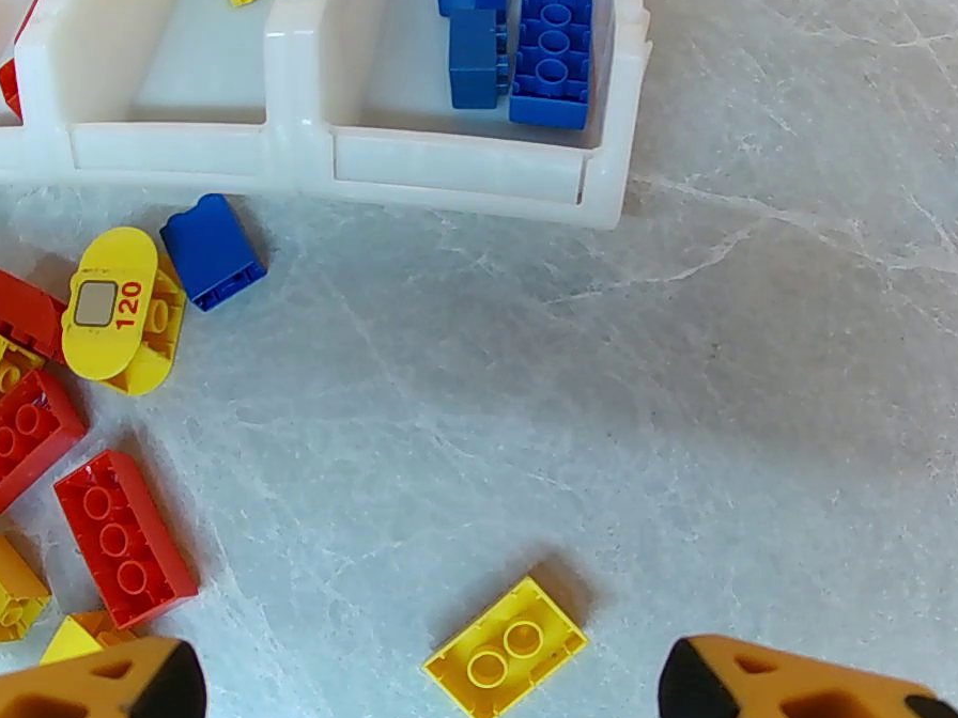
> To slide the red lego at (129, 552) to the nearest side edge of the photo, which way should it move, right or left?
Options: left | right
left
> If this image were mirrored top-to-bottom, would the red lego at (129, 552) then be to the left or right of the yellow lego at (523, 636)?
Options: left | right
left
